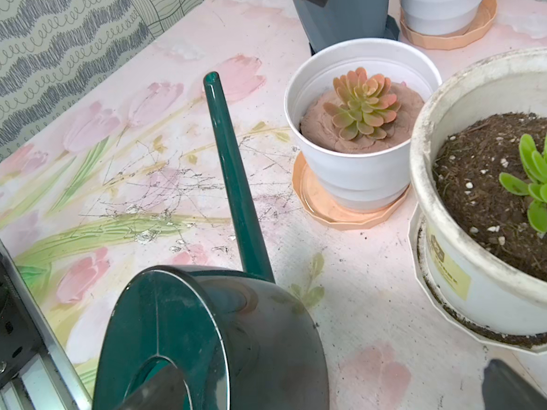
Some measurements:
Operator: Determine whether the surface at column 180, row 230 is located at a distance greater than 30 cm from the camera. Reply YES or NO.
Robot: YES
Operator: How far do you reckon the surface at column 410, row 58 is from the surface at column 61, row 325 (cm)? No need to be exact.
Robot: Roughly 44 cm in a straight line.
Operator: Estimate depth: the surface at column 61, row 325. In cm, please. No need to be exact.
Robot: The camera is 39 cm from the surface at column 61, row 325.
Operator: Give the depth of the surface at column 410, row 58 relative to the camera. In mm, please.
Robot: It's roughly 259 mm from the lens.
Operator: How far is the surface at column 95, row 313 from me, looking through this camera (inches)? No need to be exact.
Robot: Close to 15 in.
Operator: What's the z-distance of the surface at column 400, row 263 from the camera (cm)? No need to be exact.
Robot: 29 cm, roughly.
